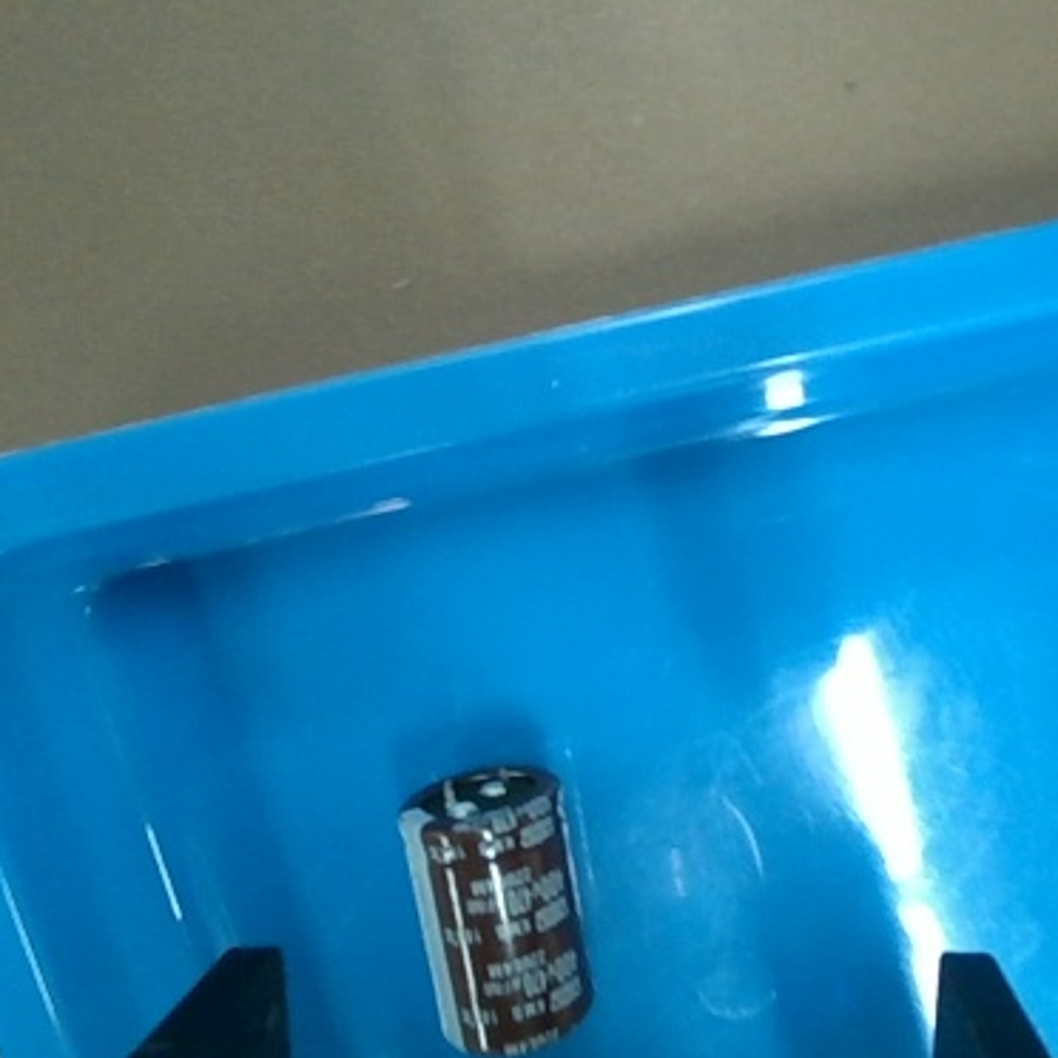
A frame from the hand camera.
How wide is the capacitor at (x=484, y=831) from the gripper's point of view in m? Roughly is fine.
0.03 metres
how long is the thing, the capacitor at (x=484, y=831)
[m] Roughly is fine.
0.05 metres
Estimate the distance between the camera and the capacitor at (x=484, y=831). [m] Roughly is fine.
0.19 metres
